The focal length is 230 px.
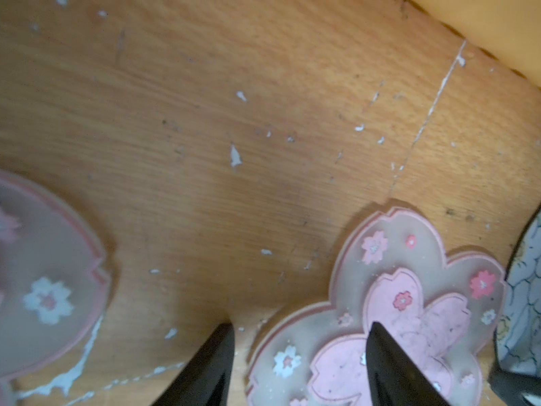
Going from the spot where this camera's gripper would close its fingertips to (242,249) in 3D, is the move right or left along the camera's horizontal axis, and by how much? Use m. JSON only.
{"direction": "left", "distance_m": 0.020}

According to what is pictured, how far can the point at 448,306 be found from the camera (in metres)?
0.122

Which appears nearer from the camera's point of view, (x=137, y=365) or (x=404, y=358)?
(x=404, y=358)

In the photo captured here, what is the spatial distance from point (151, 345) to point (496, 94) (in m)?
0.192

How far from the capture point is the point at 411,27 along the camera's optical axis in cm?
9.2

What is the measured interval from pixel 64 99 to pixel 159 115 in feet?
0.087

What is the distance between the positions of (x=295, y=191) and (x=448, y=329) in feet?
0.407

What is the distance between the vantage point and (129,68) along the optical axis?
0.078 meters

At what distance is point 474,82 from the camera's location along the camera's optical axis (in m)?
0.102

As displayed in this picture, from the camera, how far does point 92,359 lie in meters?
0.091

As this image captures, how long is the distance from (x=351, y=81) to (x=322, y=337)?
0.110 metres

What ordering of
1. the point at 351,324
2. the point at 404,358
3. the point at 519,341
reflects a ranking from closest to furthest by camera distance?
the point at 404,358 → the point at 351,324 → the point at 519,341

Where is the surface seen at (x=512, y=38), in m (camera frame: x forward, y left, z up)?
(0.094, -0.111, 0.071)

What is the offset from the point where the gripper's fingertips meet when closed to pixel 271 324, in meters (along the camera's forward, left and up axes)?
(0.007, 0.008, -0.001)

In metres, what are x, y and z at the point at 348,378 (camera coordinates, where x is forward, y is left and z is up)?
(0.116, -0.041, -0.086)

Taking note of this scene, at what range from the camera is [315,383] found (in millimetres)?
112

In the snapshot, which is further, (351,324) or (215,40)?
(351,324)

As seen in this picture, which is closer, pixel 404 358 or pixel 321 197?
pixel 404 358

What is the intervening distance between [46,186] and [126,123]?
3.1 centimetres

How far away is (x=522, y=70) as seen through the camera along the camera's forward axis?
10.3 centimetres

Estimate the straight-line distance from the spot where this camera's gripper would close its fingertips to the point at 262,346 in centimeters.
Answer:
1.8

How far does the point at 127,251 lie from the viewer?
0.087 meters

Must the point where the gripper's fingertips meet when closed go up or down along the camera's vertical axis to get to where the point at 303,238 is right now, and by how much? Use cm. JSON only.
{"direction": "up", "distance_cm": 3.6}

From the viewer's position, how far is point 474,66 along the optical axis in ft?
0.329

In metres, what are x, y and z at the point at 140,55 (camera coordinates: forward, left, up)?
(0.078, 0.042, 0.045)

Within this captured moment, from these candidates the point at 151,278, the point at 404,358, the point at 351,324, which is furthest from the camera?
the point at 351,324

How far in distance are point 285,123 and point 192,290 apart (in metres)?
0.072
